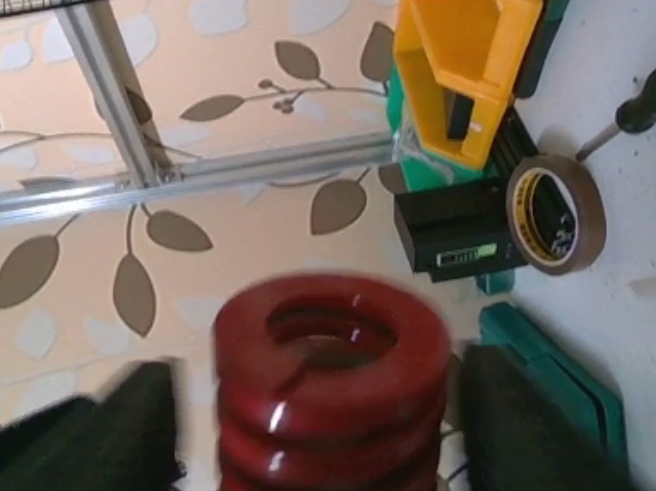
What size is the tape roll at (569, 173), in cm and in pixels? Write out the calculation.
True size ~ 9.5 cm
Edges: (556, 156), (556, 274)
Size in pixels = 274 - 156 = 118 px
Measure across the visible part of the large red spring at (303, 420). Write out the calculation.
True size ~ 2.8 cm
Edges: (220, 420), (439, 420)
Size in pixels = 439 - 220 = 219 px
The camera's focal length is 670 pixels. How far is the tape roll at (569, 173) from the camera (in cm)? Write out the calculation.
Distance = focal length * true size / size in pixels = 670 * 9.5 / 118 = 53.9 cm
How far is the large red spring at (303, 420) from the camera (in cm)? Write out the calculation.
Distance = focal length * true size / size in pixels = 670 * 2.8 / 219 = 8.6 cm
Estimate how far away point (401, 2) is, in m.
0.71
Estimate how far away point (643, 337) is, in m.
0.47
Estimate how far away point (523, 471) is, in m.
0.07
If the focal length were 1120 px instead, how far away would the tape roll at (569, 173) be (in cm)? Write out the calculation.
Distance = focal length * true size / size in pixels = 1120 * 9.5 / 118 = 90.2 cm
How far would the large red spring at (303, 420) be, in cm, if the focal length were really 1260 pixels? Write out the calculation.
Distance = focal length * true size / size in pixels = 1260 * 2.8 / 219 = 16.1 cm
